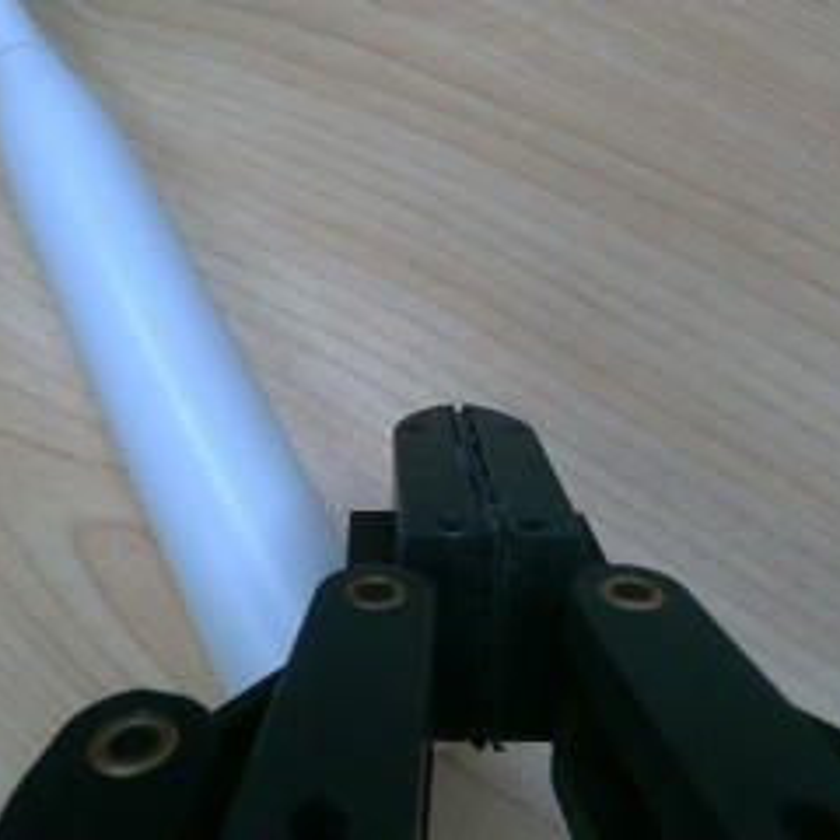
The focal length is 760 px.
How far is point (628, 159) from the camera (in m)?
0.160
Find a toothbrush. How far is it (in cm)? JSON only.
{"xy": [152, 376], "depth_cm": 12.7}
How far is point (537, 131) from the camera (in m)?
0.163
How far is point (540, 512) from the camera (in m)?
0.079
